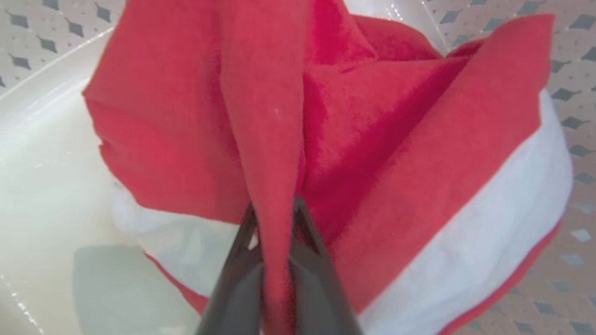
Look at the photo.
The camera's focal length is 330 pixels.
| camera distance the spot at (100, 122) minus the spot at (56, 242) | -2.8 cm |
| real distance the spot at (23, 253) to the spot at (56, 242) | 1.6 cm |
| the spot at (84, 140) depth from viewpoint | 14.4 cm |
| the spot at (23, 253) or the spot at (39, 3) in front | the spot at (39, 3) |
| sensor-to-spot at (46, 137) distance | 14.0 cm |
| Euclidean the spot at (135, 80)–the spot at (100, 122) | 2.5 cm |
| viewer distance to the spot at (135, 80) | 10.8 cm |
